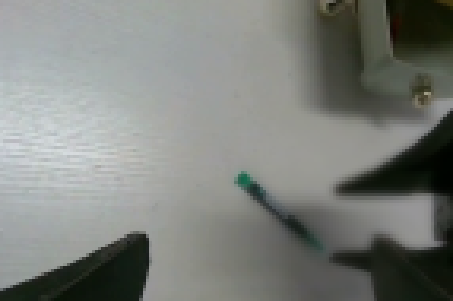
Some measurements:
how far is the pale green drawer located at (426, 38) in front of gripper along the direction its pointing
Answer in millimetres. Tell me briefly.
Around 371 mm forward.

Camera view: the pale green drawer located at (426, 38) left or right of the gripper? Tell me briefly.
Right, that's it.

